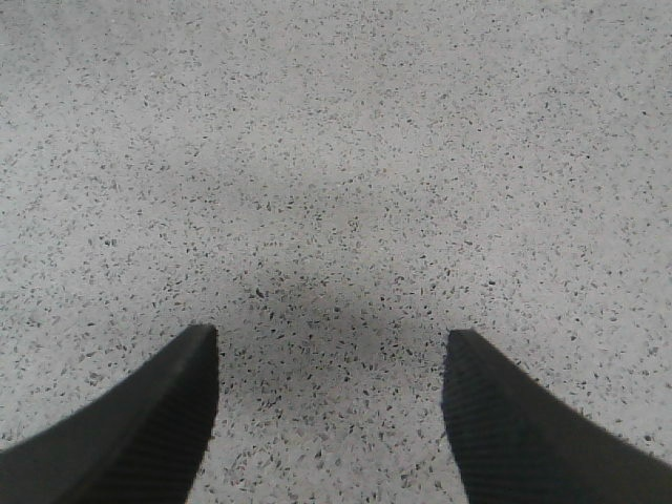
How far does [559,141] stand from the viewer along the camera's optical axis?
12.02 inches

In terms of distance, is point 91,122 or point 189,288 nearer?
point 189,288

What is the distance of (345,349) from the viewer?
9.83 inches

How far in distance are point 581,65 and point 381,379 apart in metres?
0.238

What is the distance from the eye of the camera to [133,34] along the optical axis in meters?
0.338

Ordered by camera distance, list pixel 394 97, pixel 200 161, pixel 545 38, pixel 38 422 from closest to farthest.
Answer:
pixel 38 422, pixel 200 161, pixel 394 97, pixel 545 38

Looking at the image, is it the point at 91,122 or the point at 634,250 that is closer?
the point at 634,250

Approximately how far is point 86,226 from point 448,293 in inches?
7.62

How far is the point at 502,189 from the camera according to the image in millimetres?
290

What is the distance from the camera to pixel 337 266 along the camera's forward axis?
0.269m

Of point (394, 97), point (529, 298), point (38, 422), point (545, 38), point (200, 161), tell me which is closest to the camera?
point (38, 422)

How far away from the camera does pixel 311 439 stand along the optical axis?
0.765 feet

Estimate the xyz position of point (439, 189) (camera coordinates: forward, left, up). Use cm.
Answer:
(29.0, -6.0, 2.8)

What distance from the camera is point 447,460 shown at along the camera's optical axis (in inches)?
9.08

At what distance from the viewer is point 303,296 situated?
26.1cm

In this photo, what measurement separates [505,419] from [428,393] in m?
0.166

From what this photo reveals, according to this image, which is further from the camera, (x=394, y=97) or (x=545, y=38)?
(x=545, y=38)

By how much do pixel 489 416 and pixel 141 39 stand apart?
330mm

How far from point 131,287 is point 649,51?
34.8 cm

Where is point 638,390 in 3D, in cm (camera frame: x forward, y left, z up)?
(24.4, -14.3, -7.0)

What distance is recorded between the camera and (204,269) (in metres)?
0.267

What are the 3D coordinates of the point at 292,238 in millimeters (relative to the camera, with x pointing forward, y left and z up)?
(275, 21, 1)

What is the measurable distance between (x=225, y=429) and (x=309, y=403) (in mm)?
39
